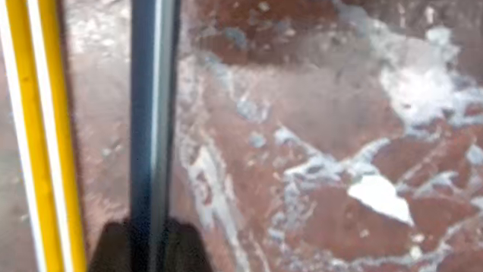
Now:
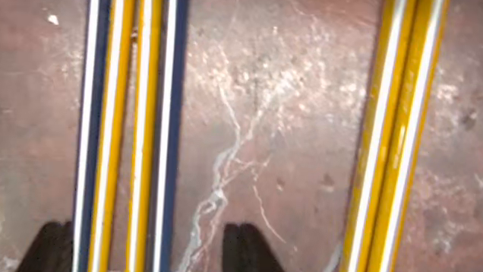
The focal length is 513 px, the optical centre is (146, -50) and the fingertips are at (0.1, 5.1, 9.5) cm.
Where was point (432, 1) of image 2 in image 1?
[36, 43]
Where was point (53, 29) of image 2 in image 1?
out of view
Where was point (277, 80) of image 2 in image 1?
out of view
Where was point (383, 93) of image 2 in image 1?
[23, 130]
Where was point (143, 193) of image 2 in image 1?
out of view
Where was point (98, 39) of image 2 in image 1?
out of view
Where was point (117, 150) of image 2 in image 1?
out of view
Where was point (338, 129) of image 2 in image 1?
[11, 164]
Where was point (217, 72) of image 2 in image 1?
out of view
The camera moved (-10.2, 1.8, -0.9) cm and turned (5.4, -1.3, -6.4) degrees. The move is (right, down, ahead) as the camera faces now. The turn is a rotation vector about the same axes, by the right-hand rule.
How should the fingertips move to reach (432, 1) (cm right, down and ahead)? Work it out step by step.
Match in image 1: (36, 43)
Lens distortion: small
Corrected for the turn = (36, 43) rotated by (-5.4, 1.3, 6.4) degrees = (33, 81)
Parallax in x = 33 - 432 = -399 px
Pixels from centre = 33 - 146 = -113 px
Depth = (focal length × move right - pixels from centre × move ahead) / parallax = (513 × (-10.2) - (-113) × (-0.9)) / (-399) = (-5232.6 - 101.7) / (-399) = -5334.3 / (-399) = 13.4 cm
Right of the camera = (x - centre x) × depth / focal length = (432 - 146) × 13.4 / 513 = 7.5 cm
Down from the camera = (y - centre y) × depth / focal length = (1 - (-50)) × 13.4 / 513 = 1.3 cm
From the fingertips = (right, down, depth) - fingertips = (7.5, 1.3, 13.4) - (0.1, 5.1, 9.5) = (7.4, -3.8, 3.9) cm
Between the fingers? no
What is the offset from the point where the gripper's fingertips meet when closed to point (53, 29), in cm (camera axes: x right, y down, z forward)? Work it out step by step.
Match in image 1: out of view, so can't triangulate
Depth by eye ≈ 17.7 cm
Right of the camera ≈ -3.2 cm
Down from the camera ≈ 2.5 cm
From the fingertips = (right, down, depth) - fingertips = (-3.2, 2.5, 17.7) - (0.1, 5.1, 9.5) = (-3.3, -2.6, 8.2) cm
Between the fingers? no
